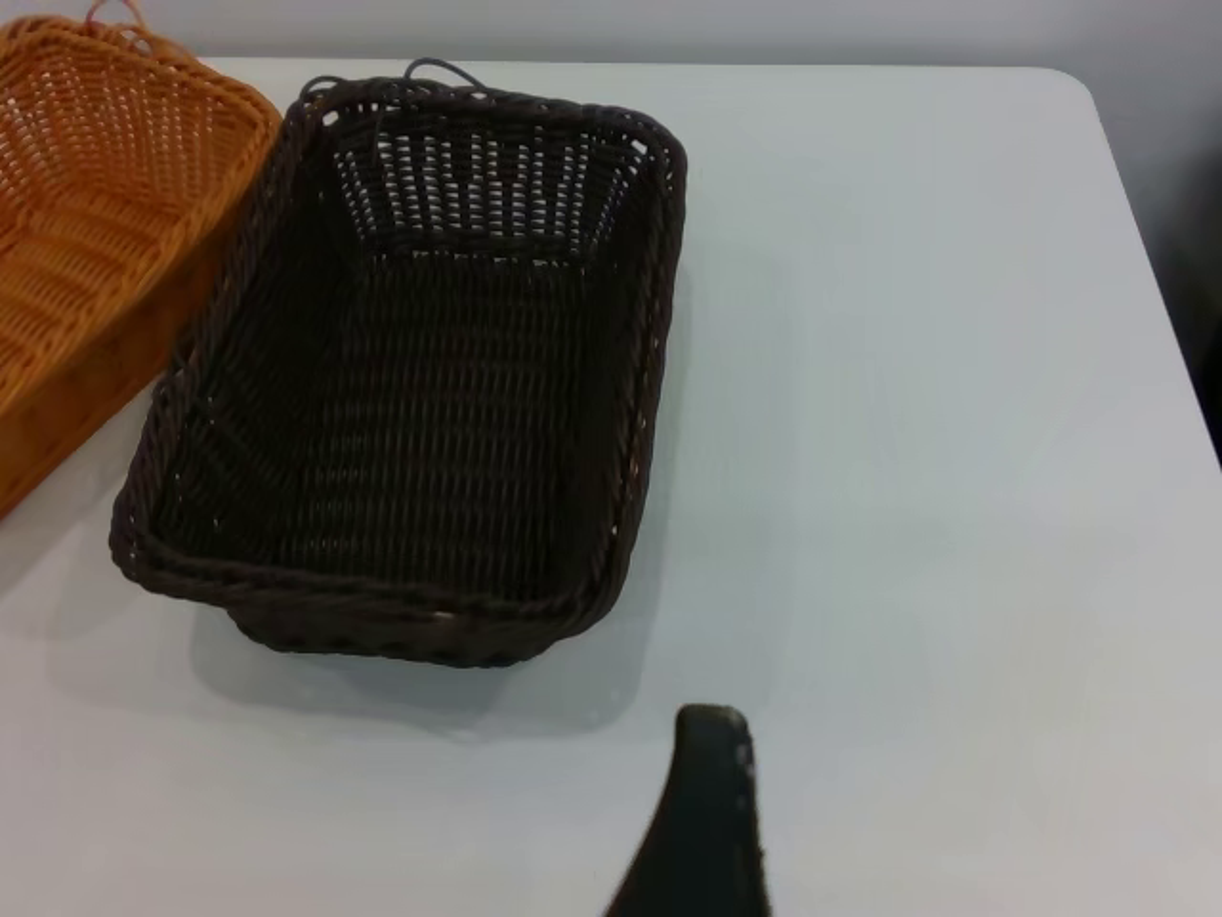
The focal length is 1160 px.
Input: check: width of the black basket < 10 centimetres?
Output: nope
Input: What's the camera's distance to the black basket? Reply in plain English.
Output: As far as I can tell, the black basket is 60.8 centimetres from the camera.
